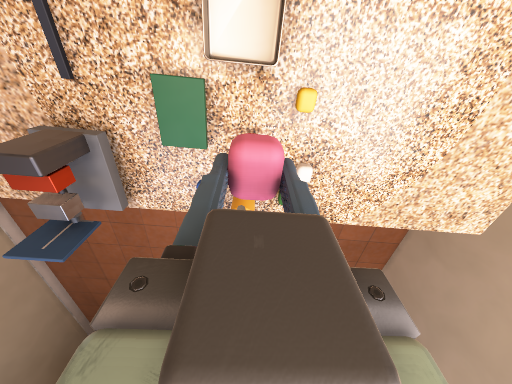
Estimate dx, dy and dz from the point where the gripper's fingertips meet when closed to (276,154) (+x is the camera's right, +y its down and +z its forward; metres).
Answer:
(0.015, -0.001, -0.038)

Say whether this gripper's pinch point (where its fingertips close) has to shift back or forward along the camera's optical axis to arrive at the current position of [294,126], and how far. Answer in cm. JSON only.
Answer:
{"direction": "forward", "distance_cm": 27.8}

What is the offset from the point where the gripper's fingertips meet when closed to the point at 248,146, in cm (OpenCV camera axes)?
(-0.3, -0.6, -3.9)

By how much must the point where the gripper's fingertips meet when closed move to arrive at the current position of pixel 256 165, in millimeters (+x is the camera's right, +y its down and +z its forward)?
(2, 5, -37)

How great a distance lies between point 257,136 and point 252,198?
0.044 meters

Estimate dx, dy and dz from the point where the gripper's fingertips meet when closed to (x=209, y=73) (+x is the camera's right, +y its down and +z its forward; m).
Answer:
(-0.089, -0.208, 0.225)

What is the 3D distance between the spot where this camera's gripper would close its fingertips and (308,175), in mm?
331

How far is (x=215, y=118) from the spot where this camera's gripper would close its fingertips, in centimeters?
31.6

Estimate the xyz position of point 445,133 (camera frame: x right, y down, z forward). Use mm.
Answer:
(421, -130, 448)

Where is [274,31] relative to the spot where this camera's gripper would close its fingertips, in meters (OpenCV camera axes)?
(0.034, -0.258, 0.185)

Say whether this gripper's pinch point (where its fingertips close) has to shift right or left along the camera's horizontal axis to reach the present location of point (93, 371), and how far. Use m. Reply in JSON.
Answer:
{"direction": "left", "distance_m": 0.030}

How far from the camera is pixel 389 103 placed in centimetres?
41.6

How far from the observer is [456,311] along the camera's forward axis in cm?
136.8

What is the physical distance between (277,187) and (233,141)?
0.044 m

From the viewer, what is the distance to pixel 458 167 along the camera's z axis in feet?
1.614

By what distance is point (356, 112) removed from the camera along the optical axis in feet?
1.401

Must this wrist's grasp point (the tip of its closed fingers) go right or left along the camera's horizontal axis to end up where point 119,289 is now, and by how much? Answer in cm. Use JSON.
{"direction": "left", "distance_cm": 3.5}

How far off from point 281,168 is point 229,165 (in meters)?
0.035

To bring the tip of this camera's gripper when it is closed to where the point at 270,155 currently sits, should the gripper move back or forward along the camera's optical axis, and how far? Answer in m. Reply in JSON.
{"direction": "back", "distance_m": 0.039}

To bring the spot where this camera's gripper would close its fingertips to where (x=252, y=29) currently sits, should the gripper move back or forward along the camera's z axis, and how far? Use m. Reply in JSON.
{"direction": "forward", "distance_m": 0.184}
